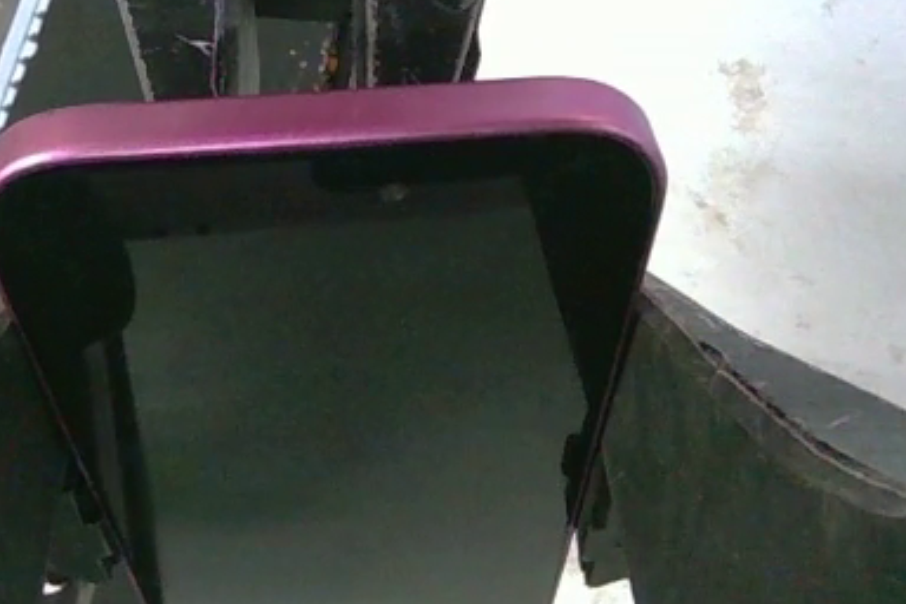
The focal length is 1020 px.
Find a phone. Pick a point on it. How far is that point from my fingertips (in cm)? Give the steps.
Where the fingertips would meet: pixel (333, 275), depth ≈ 14.9 cm
Phone: pixel (319, 279), depth ≈ 10.7 cm
Forward = object depth - fingertip depth = 10.7 - 14.9 = -4.2 cm
Right of the fingertips ≈ -0.1 cm
Down from the fingertips ≈ -0.5 cm
Distance = sqrt(forward^2 + right^2 + down^2) = sqrt((-4.2)^2 + (-0.1)^2 + (-0.5)^2) = 4.2 cm
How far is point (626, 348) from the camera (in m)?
0.12
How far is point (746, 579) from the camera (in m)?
0.09
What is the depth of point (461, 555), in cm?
14.2
